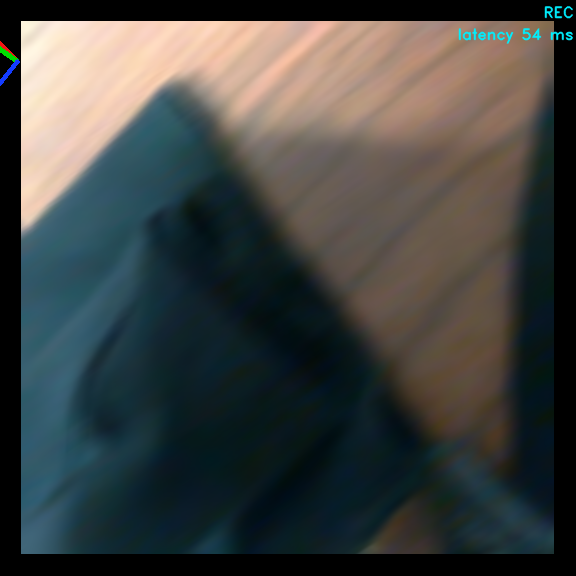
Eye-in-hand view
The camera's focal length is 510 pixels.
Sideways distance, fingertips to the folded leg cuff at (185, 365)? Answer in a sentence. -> With respect to the gripper tips, the lateral displacement of the folded leg cuff at (185, 365) is 0.7 centimeters left.
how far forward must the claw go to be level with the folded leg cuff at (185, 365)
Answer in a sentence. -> To be level with the folded leg cuff at (185, 365), the gripper must still advance 3.7 centimeters.
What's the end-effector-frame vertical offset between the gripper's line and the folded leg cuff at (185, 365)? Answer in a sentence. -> In the wrist view, the vertical jog that puts the tool tip in line with the folded leg cuff at (185, 365) is 0.4 centimeters up.
